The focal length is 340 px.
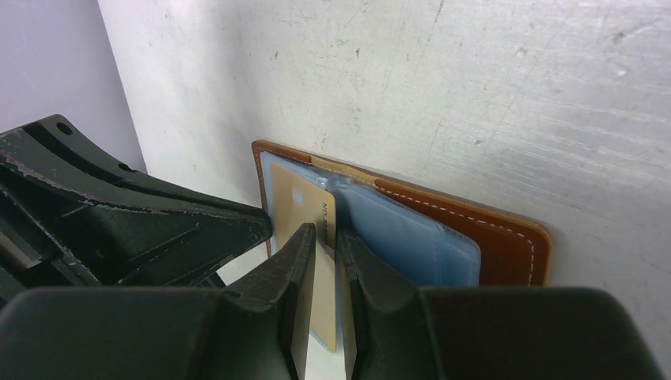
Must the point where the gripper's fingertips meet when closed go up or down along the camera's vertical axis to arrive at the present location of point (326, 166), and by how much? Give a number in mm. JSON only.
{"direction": "up", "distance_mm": 28}

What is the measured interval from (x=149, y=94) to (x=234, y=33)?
0.862 ft

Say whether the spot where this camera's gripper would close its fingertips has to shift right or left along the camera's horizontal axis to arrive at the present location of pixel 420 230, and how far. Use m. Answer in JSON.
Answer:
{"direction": "right", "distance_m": 0.031}

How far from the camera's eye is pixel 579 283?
8.3 centimetres

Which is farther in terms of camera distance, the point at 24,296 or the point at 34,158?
the point at 34,158

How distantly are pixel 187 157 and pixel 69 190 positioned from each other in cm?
20.7

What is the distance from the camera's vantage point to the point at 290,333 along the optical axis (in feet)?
0.271

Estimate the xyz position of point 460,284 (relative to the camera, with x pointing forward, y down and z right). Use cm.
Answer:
(10.4, 2.9, 3.9)

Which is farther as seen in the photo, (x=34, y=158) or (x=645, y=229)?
(x=34, y=158)

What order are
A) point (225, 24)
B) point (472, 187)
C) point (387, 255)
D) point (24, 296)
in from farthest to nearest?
point (225, 24)
point (387, 255)
point (472, 187)
point (24, 296)

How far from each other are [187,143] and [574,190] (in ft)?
1.042

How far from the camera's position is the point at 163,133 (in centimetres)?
39.4

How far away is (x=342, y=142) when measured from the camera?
0.139 metres

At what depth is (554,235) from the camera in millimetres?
84

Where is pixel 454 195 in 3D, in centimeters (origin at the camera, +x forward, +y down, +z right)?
(10.4, 0.2, 3.7)

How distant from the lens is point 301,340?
11.0 centimetres

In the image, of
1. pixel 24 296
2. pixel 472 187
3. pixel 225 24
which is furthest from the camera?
pixel 225 24

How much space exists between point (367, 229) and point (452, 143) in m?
0.046

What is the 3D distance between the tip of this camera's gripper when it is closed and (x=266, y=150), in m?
0.067

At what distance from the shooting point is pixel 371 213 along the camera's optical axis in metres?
0.125

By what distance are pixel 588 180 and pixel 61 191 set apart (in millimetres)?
181

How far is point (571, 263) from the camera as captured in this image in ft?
0.271

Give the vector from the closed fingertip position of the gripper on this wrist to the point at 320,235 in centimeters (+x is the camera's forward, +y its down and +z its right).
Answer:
(0.4, 0.2, -0.3)

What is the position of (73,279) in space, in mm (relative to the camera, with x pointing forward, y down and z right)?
(153, 41, -117)

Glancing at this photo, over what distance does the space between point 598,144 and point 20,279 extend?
0.201 meters

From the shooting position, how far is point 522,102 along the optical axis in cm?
8.0

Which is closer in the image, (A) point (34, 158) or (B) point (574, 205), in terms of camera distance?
(B) point (574, 205)
